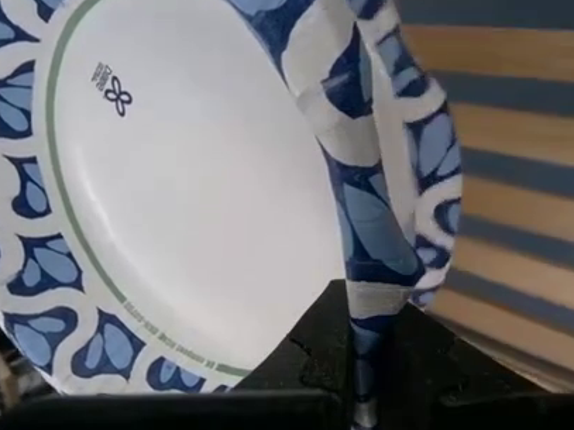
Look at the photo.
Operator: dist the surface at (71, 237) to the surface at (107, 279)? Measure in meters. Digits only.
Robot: 0.022
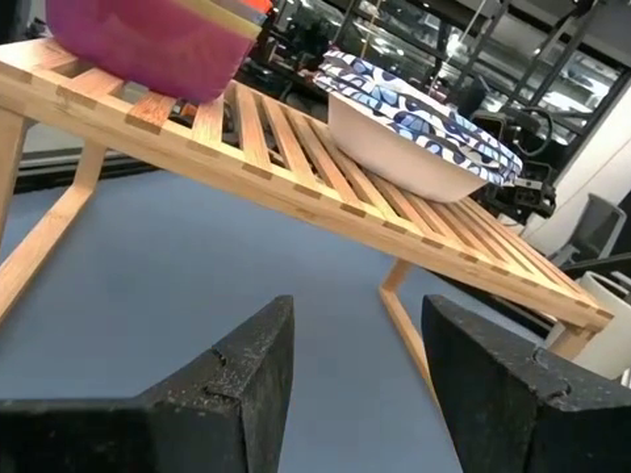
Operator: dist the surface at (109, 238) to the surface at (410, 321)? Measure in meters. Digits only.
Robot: 0.359
